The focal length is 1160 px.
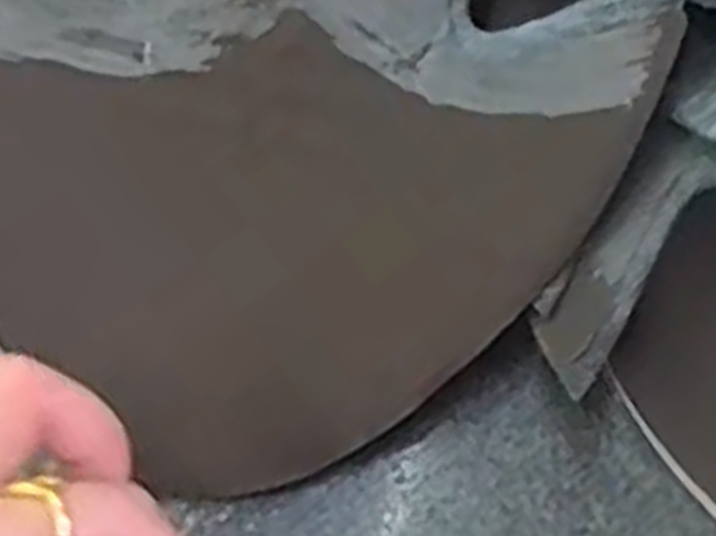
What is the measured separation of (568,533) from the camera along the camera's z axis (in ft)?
0.903

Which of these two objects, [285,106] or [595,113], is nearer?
[595,113]

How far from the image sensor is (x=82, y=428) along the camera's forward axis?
260mm

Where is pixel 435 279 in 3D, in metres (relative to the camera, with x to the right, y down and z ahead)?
(0.019, 0.003, 0.281)

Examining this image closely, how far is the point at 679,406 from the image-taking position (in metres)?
0.281

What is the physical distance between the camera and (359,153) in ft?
0.968

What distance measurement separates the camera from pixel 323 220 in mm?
293

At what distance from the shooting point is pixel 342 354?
0.929ft

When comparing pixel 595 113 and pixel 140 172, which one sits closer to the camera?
pixel 595 113

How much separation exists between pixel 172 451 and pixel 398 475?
0.054 metres

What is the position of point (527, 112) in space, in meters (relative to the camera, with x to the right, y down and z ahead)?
(0.042, -0.038, 0.283)

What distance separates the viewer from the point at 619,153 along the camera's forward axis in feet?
0.888

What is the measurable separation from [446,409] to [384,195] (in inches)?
2.17

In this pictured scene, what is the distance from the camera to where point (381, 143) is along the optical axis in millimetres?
294

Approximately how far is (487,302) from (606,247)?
0.031m

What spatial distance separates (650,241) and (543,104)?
0.043m

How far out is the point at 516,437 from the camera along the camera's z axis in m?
0.286

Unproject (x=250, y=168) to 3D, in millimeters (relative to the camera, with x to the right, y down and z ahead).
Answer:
(-27, -25, 301)

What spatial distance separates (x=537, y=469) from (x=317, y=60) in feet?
0.385

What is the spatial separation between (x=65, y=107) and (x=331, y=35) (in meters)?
0.072
